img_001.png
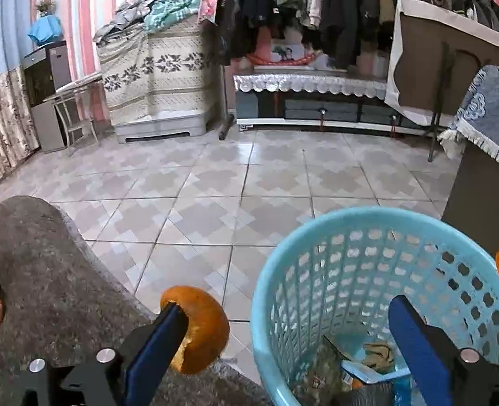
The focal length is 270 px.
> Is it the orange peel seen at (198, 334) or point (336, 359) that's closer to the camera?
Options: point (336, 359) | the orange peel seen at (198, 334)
the orange peel seen at (198, 334)
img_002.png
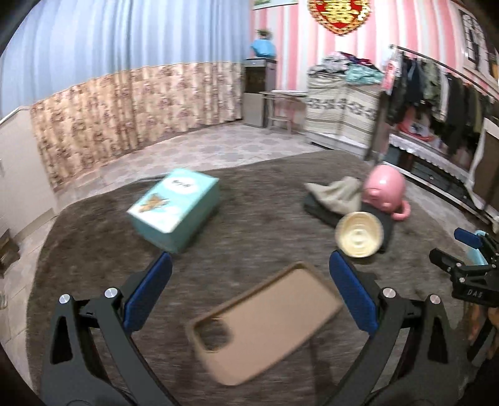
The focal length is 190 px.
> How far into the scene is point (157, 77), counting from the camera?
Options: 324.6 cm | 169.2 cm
169.2 cm
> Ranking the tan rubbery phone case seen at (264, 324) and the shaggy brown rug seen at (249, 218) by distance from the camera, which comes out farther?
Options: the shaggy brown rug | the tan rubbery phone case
the shaggy brown rug
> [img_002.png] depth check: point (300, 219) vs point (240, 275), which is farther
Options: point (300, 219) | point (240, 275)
point (300, 219)
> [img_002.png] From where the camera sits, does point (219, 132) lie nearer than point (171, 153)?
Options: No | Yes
No
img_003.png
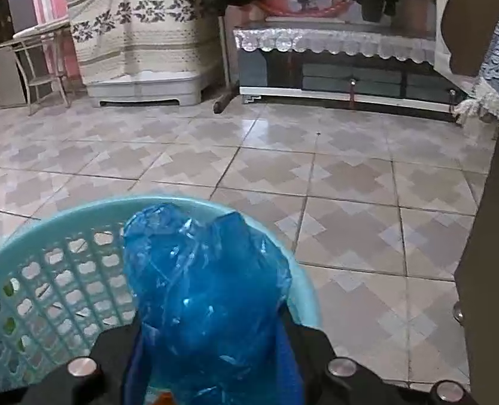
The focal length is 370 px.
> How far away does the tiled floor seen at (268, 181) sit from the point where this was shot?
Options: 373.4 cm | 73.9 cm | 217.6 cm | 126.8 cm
126.8 cm
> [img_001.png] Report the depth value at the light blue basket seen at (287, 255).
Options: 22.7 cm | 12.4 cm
22.7 cm
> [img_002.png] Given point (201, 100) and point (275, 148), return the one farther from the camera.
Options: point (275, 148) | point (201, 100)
point (201, 100)
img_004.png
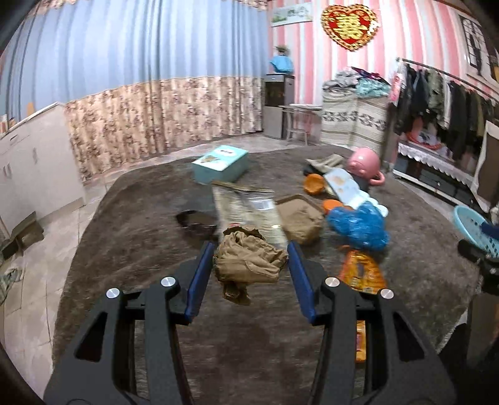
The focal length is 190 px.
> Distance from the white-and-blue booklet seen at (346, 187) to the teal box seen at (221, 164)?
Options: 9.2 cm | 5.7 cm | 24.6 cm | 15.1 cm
24.6 cm
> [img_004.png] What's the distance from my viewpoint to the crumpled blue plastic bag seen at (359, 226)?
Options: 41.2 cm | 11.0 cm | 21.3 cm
21.3 cm
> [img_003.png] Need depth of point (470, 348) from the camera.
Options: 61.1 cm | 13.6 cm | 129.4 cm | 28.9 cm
61.1 cm
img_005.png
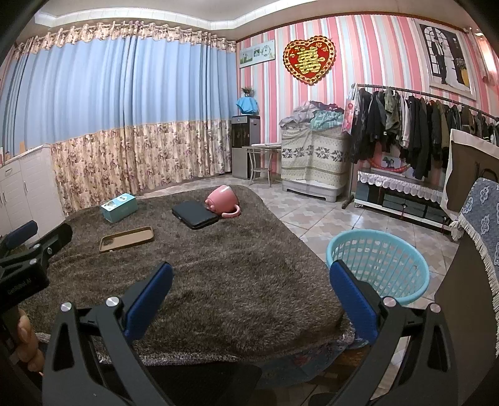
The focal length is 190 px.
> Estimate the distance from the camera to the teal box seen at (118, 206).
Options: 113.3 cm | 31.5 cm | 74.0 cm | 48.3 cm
48.3 cm
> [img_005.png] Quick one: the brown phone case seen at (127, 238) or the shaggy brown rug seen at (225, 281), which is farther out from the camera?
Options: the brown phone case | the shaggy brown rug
the brown phone case
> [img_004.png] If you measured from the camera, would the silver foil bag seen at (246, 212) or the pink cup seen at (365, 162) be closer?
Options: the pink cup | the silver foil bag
the silver foil bag
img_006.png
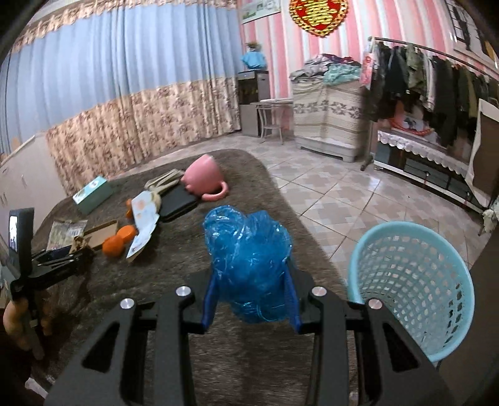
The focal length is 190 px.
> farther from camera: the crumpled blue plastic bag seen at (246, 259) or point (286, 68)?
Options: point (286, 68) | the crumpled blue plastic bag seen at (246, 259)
point (286, 68)
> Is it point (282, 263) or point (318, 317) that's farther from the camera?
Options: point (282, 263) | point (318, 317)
point (282, 263)
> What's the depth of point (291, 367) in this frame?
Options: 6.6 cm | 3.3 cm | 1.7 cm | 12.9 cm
12.9 cm
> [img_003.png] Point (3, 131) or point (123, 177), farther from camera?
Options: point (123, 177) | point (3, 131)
point (3, 131)
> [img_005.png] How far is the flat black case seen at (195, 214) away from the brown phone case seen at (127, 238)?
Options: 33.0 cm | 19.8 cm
19.8 cm
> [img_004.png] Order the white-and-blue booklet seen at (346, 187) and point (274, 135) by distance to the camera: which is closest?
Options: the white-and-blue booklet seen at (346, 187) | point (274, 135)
the white-and-blue booklet seen at (346, 187)
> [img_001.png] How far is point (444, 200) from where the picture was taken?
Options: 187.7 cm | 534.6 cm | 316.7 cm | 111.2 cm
111.2 cm
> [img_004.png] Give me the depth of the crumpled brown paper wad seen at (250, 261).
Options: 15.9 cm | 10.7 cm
10.7 cm
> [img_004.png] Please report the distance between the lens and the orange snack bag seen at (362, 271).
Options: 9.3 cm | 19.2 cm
19.2 cm
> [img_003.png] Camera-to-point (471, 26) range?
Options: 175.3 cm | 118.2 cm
118.2 cm
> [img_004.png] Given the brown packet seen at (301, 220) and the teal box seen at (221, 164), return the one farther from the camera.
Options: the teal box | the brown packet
the teal box
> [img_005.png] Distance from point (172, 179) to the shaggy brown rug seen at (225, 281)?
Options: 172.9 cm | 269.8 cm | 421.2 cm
269.8 cm
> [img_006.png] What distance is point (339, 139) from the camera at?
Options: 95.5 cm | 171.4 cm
171.4 cm
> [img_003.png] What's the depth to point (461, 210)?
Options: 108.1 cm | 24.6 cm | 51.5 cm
108.1 cm
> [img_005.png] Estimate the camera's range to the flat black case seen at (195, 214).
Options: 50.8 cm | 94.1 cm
50.8 cm
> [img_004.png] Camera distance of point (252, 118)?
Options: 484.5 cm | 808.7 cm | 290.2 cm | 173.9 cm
290.2 cm
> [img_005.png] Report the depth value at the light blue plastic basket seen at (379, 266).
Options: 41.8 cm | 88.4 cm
41.8 cm
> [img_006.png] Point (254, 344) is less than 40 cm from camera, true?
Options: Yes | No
Yes
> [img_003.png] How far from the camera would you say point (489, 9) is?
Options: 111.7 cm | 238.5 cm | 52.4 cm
111.7 cm
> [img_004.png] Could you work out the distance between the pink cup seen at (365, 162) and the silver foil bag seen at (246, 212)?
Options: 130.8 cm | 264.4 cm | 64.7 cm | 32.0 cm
32.0 cm
